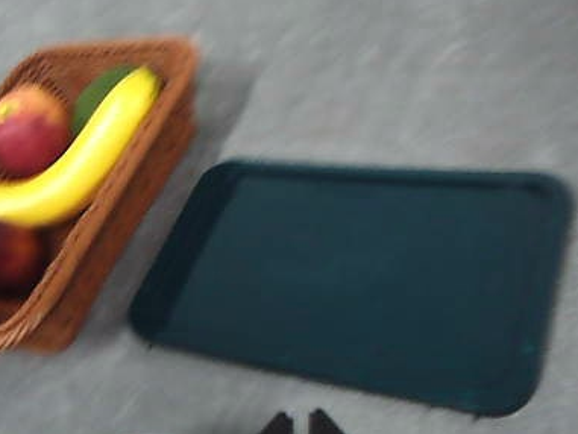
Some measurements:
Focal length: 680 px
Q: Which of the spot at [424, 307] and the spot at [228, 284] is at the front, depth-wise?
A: spot at [424, 307]
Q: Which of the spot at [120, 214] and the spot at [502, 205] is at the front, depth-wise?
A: spot at [502, 205]
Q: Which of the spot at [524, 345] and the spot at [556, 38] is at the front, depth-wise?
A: spot at [524, 345]
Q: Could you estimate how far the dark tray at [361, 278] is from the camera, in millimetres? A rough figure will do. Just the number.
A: 425
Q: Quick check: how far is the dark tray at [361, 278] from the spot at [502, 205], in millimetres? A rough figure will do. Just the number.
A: 98
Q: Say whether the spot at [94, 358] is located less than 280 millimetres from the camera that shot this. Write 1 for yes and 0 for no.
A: 0
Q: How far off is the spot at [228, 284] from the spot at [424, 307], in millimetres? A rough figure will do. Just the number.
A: 136
